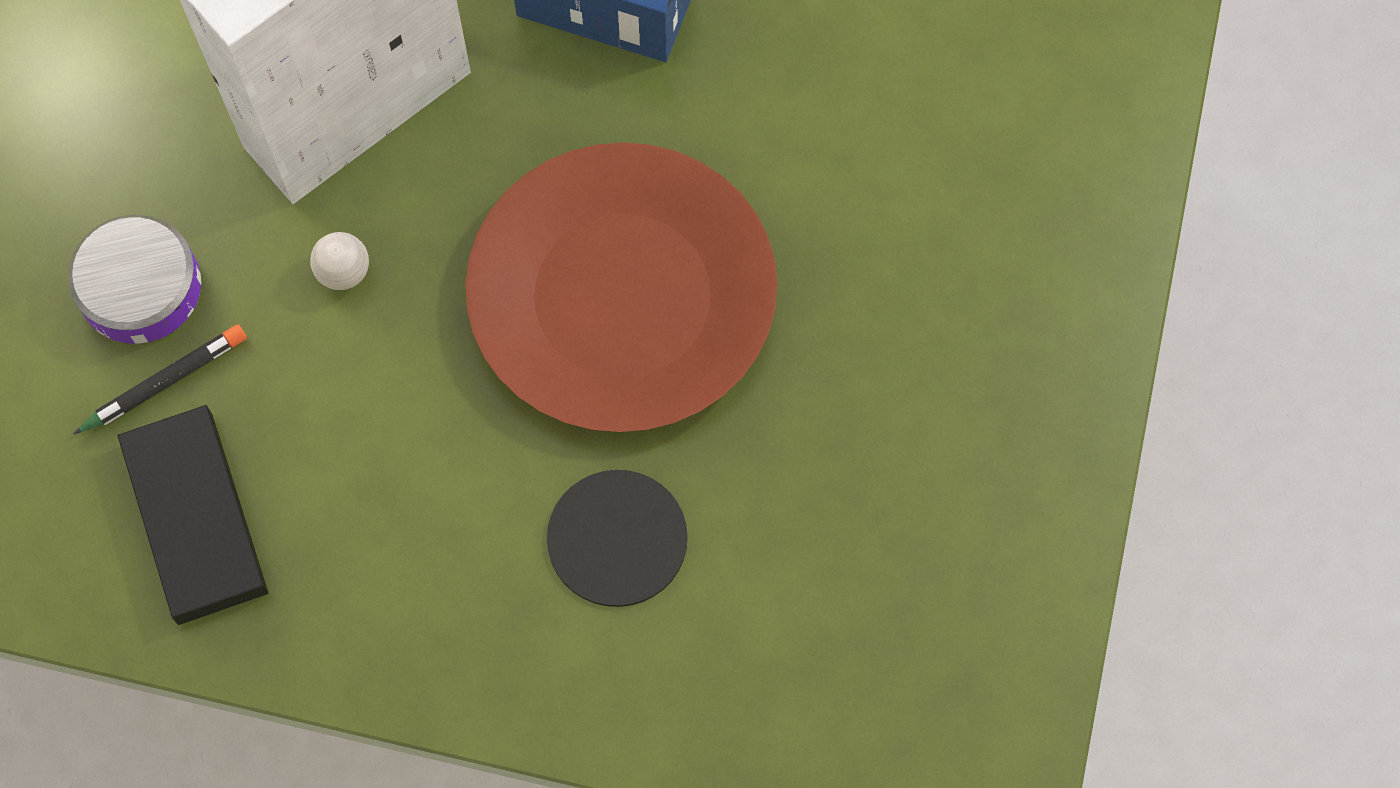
(1) Work out how far the marker at (164,378) is from the camera's viewpoint.
[A] 1.03 m
[B] 1.54 m
[C] 2.32 m
[D] 3.48 m
Solution: [B] 1.54 m
(2) Work out how far the can at (134,279) is from the camera's viewpoint.
[A] 3.30 m
[B] 1.54 m
Solution: [B] 1.54 m
(3) Work out how far the ball at (339,261) is from the camera's viewpoint.
[A] 1.55 m
[B] 2.30 m
Solution: [A] 1.55 m
(4) Work out how far the point at (271,127) is from the camera's viewpoint.
[A] 1.49 m
[B] 2.60 m
[C] 0.49 m
[D] 0.86 m
Solution: [A] 1.49 m
(5) Work out how far the plate at (621,287) is from the camera's viewpoint.
[A] 3.01 m
[B] 1.58 m
Solution: [B] 1.58 m
(6) Work out how far the point at (623,485) is from the camera's viewpoint.
[A] 3.02 m
[B] 5.96 m
[C] 1.53 m
Solution: [C] 1.53 m
(7) Between the plate at (621,287) and the can at (134,279), how far is it?
[A] 0.58 m
[B] 0.33 m
[C] 1.03 m
Solution: [B] 0.33 m
